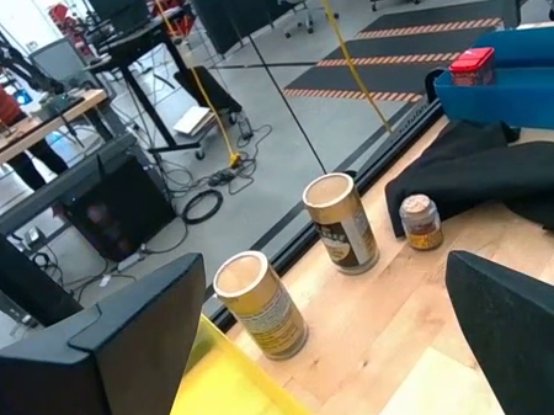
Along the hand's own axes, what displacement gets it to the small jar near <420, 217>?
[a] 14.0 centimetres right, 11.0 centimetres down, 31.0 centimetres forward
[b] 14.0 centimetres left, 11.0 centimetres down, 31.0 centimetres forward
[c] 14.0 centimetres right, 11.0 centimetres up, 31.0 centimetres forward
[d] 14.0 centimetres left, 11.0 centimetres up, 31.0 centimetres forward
[a] 14.0 centimetres right, 11.0 centimetres down, 31.0 centimetres forward
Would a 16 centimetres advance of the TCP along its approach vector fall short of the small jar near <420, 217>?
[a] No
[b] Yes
[b] Yes
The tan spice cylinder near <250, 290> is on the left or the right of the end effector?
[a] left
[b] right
[a] left
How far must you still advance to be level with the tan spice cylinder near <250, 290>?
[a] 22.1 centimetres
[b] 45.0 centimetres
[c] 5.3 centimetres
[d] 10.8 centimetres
[a] 22.1 centimetres
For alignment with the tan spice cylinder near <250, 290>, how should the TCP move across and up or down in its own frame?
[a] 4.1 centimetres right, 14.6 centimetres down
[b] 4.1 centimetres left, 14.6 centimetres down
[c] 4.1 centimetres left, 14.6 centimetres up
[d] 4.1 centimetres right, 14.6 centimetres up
[b] 4.1 centimetres left, 14.6 centimetres down
